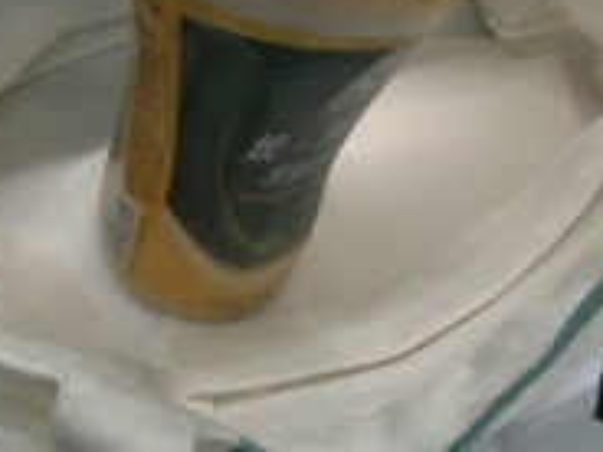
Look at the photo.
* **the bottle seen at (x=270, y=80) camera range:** 11.6 cm
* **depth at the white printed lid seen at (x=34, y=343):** Not in view
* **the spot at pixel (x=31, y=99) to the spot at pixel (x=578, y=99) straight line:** 19.4 cm
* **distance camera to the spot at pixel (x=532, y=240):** 17.7 cm
